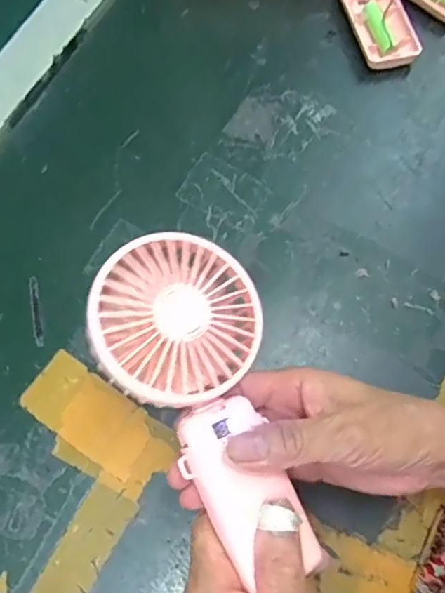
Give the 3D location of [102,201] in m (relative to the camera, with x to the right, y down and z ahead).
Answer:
(-0.089, -0.070, 0.416)

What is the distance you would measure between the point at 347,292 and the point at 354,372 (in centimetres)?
5.6

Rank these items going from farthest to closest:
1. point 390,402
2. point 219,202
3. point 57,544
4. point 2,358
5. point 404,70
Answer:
point 404,70 → point 219,202 → point 2,358 → point 57,544 → point 390,402

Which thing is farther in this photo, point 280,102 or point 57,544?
point 280,102

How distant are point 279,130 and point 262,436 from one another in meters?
0.268

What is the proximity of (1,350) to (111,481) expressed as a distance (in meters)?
0.115

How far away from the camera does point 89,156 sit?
16.99 inches

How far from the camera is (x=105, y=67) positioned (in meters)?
0.462

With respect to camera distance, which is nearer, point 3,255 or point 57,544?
point 57,544

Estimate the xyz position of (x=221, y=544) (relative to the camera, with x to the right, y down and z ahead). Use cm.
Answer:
(-0.1, 12.0, 26.3)

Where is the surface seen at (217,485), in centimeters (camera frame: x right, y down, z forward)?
(-0.3, 9.1, 26.4)

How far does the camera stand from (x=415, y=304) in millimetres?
391

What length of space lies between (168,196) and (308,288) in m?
0.125

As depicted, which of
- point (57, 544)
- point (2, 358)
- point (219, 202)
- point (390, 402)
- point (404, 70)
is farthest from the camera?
point (404, 70)

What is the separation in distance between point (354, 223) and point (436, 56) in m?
0.172

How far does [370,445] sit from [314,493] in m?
0.104

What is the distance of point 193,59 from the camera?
0.474m

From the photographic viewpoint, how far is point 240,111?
17.64 inches

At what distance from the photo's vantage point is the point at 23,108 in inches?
17.23

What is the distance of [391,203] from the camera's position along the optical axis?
16.54 inches

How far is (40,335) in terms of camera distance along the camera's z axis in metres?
0.375

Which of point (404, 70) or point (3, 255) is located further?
point (404, 70)

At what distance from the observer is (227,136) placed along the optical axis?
43.7 cm
